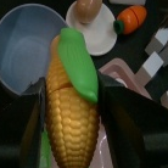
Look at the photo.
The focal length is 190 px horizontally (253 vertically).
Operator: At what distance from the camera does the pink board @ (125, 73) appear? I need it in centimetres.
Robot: 36.7 centimetres
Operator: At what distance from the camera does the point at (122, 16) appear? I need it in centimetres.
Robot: 38.8 centimetres
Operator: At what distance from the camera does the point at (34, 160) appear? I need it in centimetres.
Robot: 11.0 centimetres
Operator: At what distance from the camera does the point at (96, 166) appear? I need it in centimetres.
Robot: 30.9 centimetres
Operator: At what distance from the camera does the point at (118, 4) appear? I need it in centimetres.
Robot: 44.1 centimetres
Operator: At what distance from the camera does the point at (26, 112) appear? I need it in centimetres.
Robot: 9.3 centimetres
